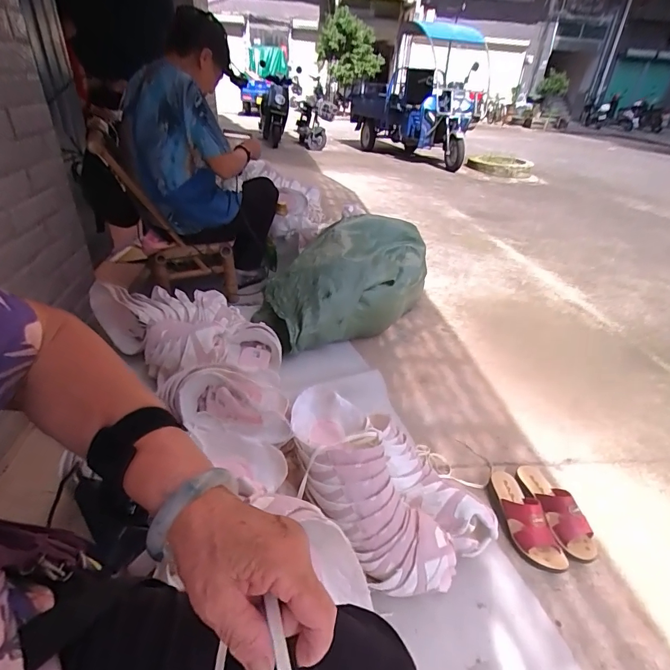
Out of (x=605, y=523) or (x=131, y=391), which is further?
(x=605, y=523)

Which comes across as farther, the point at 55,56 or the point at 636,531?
the point at 55,56

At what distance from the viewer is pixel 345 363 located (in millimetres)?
1314

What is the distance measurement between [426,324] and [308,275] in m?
0.557

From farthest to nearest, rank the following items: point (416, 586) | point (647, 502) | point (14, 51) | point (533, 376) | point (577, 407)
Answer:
point (533, 376) → point (577, 407) → point (647, 502) → point (14, 51) → point (416, 586)

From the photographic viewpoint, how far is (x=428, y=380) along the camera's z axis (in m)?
1.340

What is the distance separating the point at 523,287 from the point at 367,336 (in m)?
1.057

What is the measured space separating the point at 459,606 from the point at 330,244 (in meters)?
1.062

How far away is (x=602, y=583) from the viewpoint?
2.635 ft

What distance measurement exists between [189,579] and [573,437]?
1247 millimetres

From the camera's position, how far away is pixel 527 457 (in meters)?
1.074

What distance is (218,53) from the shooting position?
1311 mm

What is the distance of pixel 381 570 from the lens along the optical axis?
2.282 feet

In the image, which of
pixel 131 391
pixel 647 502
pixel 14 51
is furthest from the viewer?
pixel 647 502

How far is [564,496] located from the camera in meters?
0.884

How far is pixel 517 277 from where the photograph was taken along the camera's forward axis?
7.256ft

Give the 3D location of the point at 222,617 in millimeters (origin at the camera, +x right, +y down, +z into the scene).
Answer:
(-62, 156, 225)

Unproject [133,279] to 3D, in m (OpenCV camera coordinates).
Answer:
(-0.822, -0.226, 1.668)

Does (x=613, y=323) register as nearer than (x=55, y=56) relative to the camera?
No

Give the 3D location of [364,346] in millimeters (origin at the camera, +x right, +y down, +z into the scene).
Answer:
(107, 43, 1479)

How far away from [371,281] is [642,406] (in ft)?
3.170

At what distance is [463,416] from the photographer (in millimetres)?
1193

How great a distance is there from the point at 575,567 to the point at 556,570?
4.4 cm
